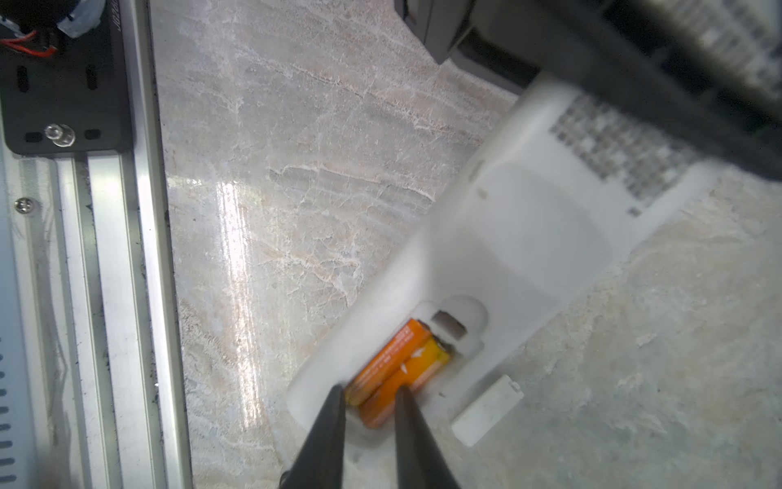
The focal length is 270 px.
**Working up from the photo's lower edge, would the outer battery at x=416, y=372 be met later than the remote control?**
No

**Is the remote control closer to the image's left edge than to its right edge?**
No

